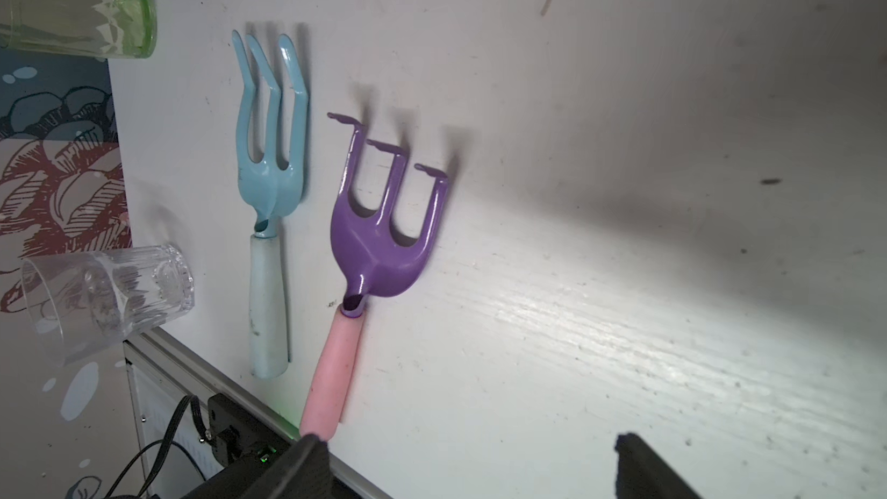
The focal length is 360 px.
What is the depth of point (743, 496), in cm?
14.4
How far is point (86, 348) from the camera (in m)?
0.279
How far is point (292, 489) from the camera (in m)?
0.081
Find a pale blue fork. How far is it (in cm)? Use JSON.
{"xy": [269, 187], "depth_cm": 24.0}
